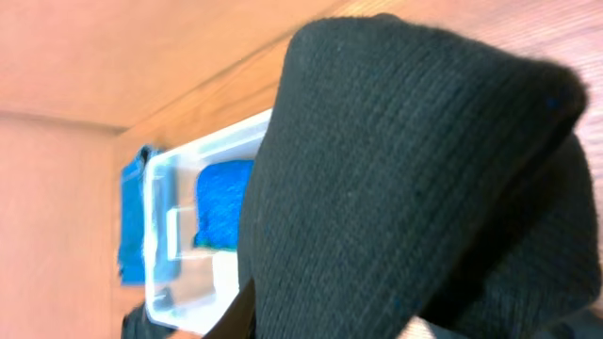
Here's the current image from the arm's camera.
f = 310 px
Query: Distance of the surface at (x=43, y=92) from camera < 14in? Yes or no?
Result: No.
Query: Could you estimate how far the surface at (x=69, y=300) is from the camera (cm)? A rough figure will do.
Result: 87cm.
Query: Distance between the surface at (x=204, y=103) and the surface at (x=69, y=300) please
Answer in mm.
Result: 714mm.
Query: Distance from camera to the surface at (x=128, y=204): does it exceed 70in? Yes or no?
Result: No.
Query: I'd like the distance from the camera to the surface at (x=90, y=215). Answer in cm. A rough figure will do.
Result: 95cm.
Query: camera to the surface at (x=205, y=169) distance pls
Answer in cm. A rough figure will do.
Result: 56cm.
